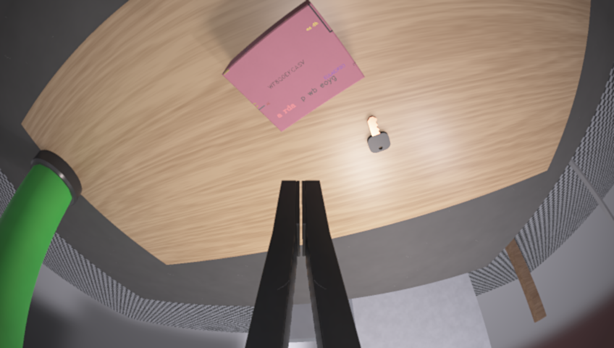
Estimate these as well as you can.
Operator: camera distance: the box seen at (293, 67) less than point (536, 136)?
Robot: Yes.
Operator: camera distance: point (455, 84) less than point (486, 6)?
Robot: No.
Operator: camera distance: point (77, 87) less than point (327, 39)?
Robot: No.
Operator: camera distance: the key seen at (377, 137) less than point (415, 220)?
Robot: Yes.
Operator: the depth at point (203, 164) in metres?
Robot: 0.228 metres.
